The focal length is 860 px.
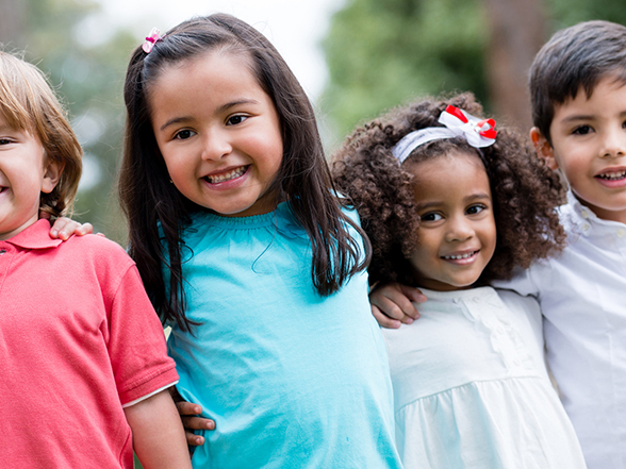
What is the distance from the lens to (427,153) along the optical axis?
2337mm

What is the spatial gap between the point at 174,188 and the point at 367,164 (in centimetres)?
58

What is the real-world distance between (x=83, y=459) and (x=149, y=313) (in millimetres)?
337

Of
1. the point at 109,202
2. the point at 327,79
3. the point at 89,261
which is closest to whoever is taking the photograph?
the point at 89,261

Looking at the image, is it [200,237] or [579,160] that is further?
[579,160]

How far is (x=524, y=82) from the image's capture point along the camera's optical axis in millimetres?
5874

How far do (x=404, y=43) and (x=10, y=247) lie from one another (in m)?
9.79

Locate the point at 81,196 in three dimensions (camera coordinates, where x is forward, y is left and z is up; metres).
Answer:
(10.20, 2.81, 0.47)

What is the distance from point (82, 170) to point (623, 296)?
5.02 ft

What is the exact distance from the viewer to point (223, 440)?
6.09 ft

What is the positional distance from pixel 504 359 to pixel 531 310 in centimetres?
30

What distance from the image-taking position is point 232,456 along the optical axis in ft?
6.10

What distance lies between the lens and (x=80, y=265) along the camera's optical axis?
182 cm

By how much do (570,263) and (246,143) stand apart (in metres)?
1.12

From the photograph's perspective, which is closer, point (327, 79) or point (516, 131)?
point (516, 131)

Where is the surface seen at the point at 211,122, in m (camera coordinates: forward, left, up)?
(1.94, 0.23, 0.25)

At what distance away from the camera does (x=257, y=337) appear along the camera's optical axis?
190 cm

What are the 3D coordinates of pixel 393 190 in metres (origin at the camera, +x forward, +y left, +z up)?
(2.31, -0.21, 0.12)

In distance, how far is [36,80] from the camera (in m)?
1.98

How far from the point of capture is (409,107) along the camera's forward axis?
2541mm

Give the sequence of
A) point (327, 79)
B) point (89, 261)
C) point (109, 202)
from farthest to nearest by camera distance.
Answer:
1. point (327, 79)
2. point (109, 202)
3. point (89, 261)

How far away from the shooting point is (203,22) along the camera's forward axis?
2.04m
